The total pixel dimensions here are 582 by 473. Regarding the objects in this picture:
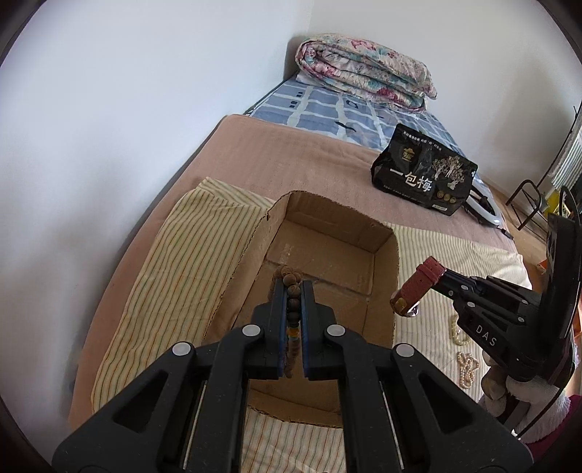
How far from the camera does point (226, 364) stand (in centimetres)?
6.0

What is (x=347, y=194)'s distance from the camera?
423 mm

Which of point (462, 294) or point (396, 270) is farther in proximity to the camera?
point (396, 270)

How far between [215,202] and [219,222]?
0.143ft

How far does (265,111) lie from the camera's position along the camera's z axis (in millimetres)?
648

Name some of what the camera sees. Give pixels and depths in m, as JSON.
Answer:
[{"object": "cardboard box", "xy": [386, 255], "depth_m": 0.293}]

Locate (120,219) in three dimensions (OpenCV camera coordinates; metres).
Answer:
(-0.258, -0.015, 0.264)

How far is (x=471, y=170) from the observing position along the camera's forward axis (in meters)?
0.378

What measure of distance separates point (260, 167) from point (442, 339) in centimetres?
44.6

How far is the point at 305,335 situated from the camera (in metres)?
0.082

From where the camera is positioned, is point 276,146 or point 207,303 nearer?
point 207,303

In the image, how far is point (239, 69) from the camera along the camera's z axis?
0.480 meters

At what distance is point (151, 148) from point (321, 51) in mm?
959

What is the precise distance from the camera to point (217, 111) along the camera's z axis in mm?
470

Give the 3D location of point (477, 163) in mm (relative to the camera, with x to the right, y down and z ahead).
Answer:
(1640, -584, 1415)

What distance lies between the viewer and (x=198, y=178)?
37.6 centimetres

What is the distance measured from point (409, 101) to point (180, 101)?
1.091m
